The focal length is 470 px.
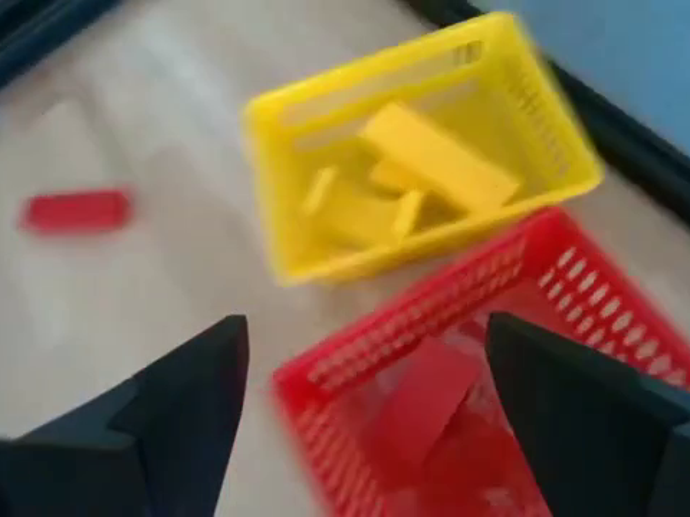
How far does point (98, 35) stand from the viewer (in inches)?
14.68

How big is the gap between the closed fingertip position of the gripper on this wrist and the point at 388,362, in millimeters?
136

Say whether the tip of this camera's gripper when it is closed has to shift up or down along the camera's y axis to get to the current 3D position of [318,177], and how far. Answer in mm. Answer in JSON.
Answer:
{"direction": "up", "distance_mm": 64}

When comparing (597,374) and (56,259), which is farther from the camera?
(56,259)

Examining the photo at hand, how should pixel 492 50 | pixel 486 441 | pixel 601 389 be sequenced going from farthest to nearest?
pixel 492 50 > pixel 486 441 > pixel 601 389

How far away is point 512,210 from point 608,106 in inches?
4.34

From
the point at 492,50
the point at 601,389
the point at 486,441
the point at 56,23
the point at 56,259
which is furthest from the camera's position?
the point at 56,23

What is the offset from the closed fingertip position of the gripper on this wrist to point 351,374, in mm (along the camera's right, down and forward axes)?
(-3, 38, 116)

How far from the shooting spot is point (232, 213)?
0.29m

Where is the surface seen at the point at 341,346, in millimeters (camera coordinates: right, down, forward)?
(-2, 38, 201)

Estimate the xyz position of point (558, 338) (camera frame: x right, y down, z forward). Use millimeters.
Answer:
(42, 16, 92)

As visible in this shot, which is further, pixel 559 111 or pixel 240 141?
pixel 240 141

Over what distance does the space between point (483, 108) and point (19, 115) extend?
1.161ft

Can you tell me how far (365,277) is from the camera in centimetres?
26.6

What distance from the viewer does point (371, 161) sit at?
274 mm

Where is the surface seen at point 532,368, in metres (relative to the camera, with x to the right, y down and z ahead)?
(0.035, 0.021, 0.088)

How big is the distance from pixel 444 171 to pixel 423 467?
0.15m

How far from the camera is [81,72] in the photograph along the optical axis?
36.2 centimetres

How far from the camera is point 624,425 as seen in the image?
66mm

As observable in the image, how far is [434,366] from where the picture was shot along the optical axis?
0.735 feet

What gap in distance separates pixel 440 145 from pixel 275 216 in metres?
0.10

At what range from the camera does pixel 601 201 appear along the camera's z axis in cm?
25.9

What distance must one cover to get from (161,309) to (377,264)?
0.14m

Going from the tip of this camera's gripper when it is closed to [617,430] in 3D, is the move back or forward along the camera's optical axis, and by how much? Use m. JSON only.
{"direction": "back", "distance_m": 0.042}

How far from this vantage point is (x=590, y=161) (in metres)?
0.21

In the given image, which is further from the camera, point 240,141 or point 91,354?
point 240,141

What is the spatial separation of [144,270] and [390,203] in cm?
16.2
